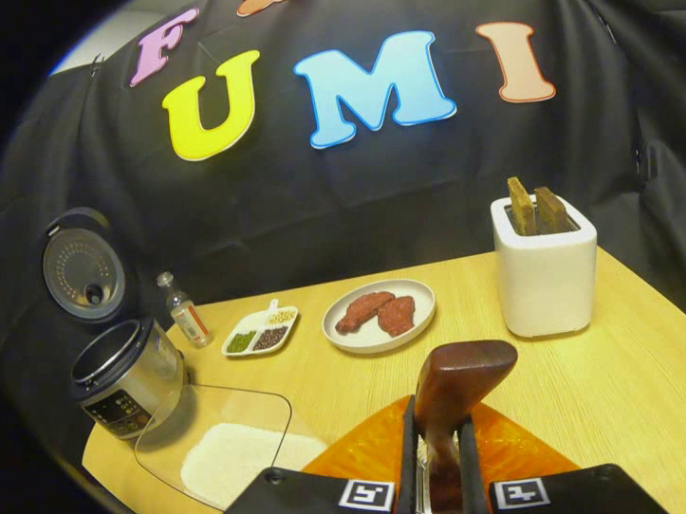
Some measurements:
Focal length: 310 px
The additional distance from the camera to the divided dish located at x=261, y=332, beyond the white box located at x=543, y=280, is 0.317 m.
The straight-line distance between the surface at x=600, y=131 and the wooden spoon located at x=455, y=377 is 0.935 m.
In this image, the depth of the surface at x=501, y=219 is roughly 0.377 m.
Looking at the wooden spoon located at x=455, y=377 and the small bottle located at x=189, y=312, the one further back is the small bottle.
